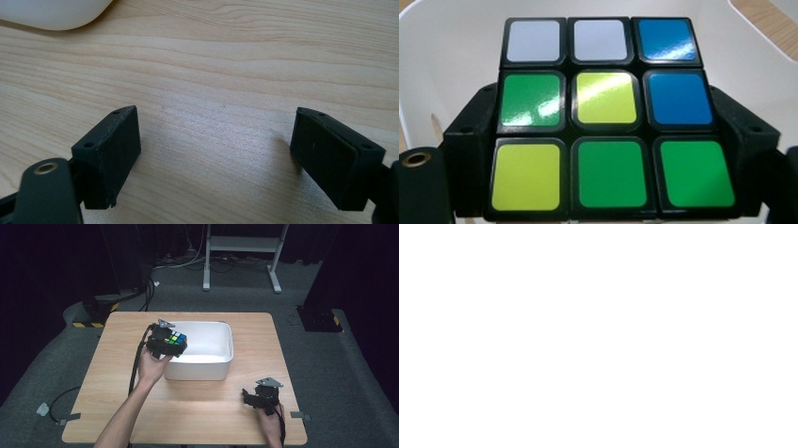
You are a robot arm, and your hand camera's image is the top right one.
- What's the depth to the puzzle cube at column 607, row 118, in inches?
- 3.1 inches
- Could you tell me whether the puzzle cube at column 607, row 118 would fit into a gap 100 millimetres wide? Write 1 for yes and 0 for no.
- 1
